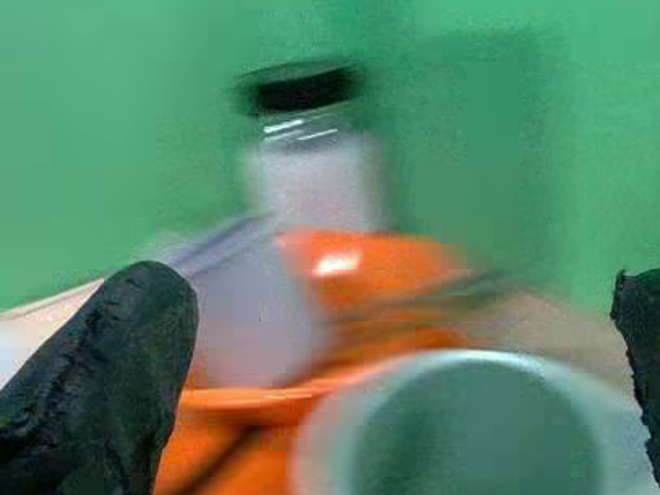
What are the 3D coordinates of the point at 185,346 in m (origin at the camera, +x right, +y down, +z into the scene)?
(-0.021, 0.015, 0.098)

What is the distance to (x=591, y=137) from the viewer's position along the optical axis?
34.8 centimetres

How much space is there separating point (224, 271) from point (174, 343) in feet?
0.744

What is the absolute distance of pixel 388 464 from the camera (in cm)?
19.1

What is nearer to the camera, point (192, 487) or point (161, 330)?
point (161, 330)

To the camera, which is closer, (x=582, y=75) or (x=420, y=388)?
(x=420, y=388)

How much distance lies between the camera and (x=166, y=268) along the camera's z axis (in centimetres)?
9.7

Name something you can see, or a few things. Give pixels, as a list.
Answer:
- pale green cup (469,486)

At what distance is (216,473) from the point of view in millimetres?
320

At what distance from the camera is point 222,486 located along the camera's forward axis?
0.312m

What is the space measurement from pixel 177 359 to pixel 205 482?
0.245 metres

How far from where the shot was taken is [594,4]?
0.322 metres

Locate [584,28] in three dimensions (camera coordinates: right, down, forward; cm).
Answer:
(13.1, -11.3, 33.1)

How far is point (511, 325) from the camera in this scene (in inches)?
15.25

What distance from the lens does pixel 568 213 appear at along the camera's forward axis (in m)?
0.378

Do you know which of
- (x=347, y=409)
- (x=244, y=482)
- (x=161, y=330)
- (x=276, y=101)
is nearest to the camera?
(x=161, y=330)

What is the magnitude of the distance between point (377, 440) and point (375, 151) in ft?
1.137

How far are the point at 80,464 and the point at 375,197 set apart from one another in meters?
0.456
